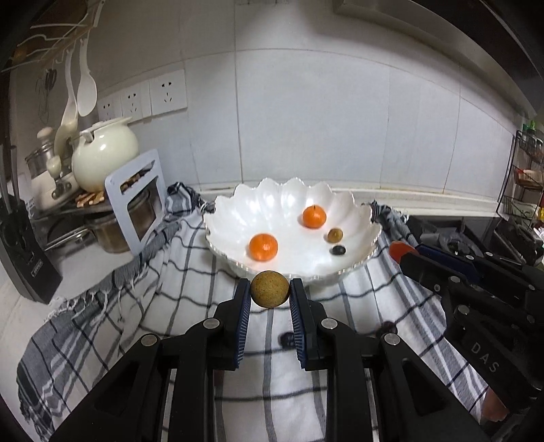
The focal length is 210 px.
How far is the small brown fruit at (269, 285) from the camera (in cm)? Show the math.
Real size ≈ 2.2 cm
Edges: (269, 270), (269, 308)
Size in pixels = 308 − 270 = 38 px
Distance from the camera = focal length × real size / size in pixels = 210 × 2.2 / 38 = 12.2 cm
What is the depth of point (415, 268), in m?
0.115
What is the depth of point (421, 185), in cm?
46.2
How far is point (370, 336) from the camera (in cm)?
21.5
